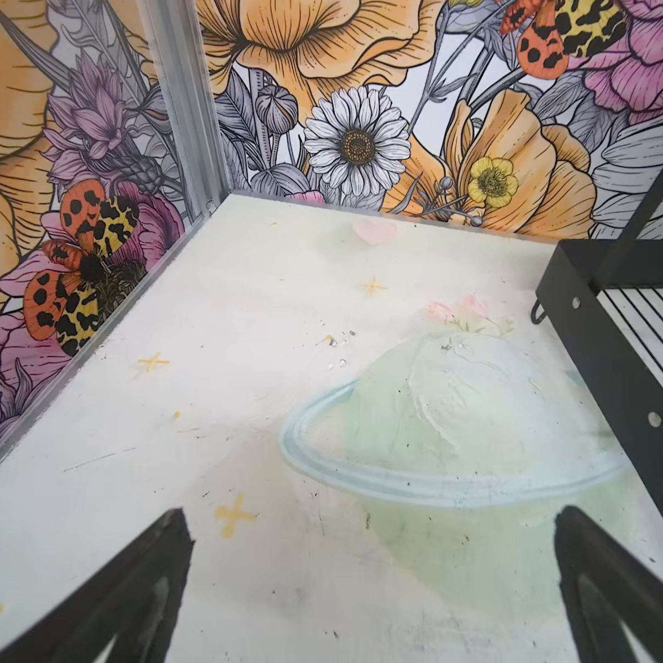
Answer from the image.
Query: Looking at this frame, should the TCP go left to align with the wallpaper @ (20, 191)? Return a boolean.
Result: true
Query: gripper pushed 420 mm where it points... still short of the wallpaper @ (20, 191)? Return a boolean.
Result: false
Query: In the wrist cam view, is the wallpaper @ (20, 191) up or down from where the gripper points, and by how much (millimeters)? Just the number. Count up as positive.
Result: 43
